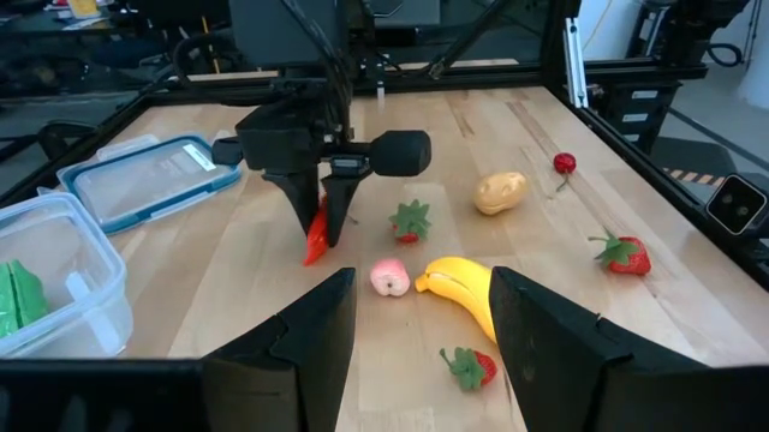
Work out how much the end effector should move sideways and vertically to point at the green toy vegetable at (22, 299).
About 28.2 centimeters to the left and 9.7 centimeters down.
tcp to the banana at (454, 277) along the approach axis, how far
That'd be 16.7 centimeters.
Left/right offset of the banana at (454, 277) with respect to the end effector?
Close to 4.0 centimeters to the right.
